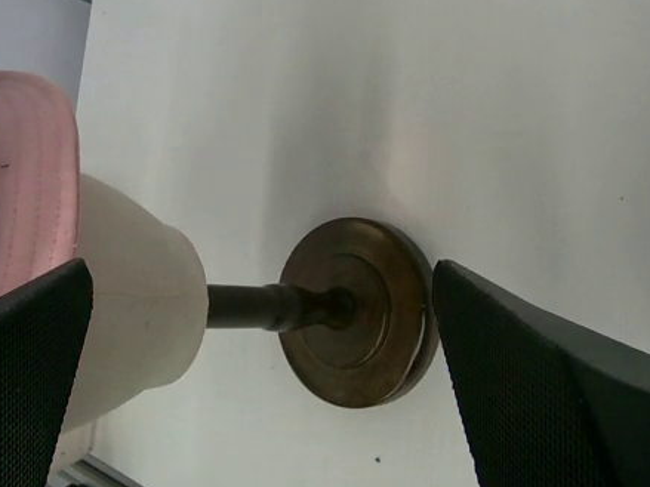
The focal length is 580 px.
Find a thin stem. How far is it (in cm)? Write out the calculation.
Pixel: (262, 307)
Edge pixels: (282, 283), (282, 332)
Span in the image = 332 - 283 = 49 px
Physical span ~ 3.9 cm
Depth = focal length * physical span / span in the image = 580 * 3.9 / 49 = 46.2 cm
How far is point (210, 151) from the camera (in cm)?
66.3
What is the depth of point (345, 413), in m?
0.484
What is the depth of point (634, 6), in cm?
37.3
